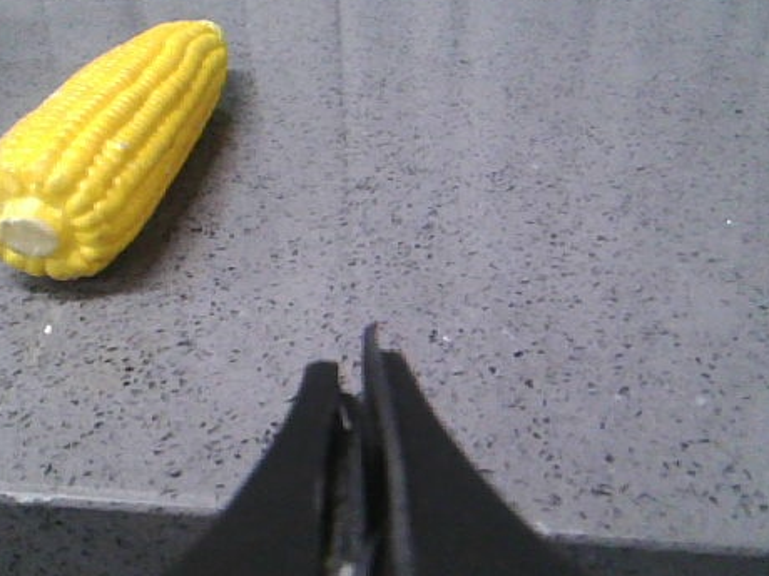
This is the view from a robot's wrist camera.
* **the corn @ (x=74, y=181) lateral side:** left
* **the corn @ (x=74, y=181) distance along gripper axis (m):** 0.128
